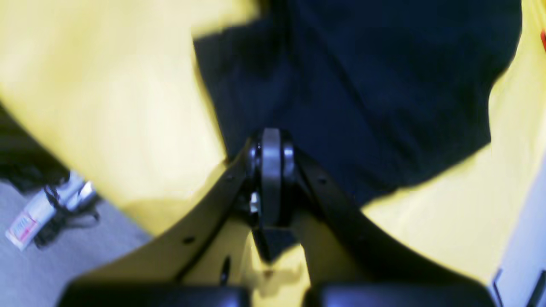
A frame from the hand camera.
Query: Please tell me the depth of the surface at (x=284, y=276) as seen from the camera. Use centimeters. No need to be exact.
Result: 19 cm
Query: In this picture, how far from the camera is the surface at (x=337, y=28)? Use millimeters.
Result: 187 mm
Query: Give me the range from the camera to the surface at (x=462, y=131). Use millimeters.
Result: 267 mm
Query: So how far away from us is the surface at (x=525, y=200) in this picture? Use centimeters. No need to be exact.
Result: 35 cm
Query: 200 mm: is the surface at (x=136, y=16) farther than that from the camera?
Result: no
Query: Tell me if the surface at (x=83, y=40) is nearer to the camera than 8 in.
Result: yes
